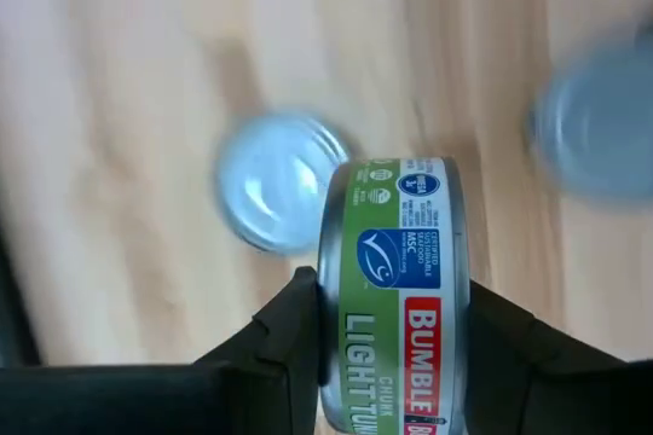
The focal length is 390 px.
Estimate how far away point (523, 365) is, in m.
0.060
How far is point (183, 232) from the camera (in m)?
0.279
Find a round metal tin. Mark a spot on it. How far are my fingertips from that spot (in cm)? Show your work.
Where the fingertips would meet: at (378, 290), depth ≈ 11.0 cm
Round metal tin: at (283, 155), depth ≈ 22.4 cm
Ahead = object depth − fingertip depth = 22.4 − 11.0 = 11.4 cm
Right of the fingertips ≈ -4.4 cm
Down from the fingertips ≈ -5.7 cm
Straight-line distance = √(ahead² + right² + down²) = √(11.4² + (-4.4)² + (-5.7)²) = 13.5 cm
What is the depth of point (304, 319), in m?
0.074
